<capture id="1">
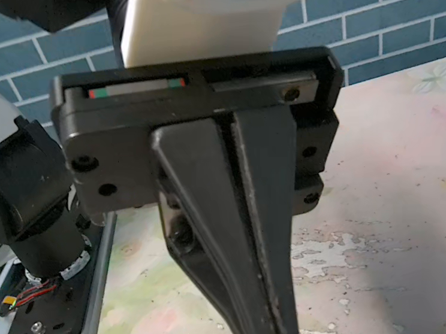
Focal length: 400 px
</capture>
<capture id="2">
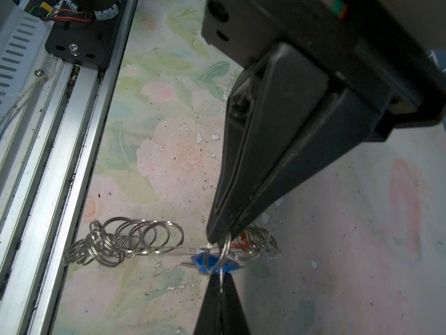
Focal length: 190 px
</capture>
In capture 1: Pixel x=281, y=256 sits 10.9 cm from the camera.
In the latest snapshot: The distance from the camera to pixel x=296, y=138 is 7.2 cm.
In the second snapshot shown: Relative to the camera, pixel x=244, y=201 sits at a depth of 8.4 cm.
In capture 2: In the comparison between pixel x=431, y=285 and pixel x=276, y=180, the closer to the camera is pixel x=276, y=180.
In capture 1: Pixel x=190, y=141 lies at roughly 11.6 cm from the camera.
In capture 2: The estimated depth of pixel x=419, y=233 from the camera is 34.8 cm.
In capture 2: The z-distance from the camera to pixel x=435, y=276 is 33.0 cm.
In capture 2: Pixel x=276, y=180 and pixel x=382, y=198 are 38.0 cm apart.
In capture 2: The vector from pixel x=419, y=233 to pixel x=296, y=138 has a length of 44.7 cm.
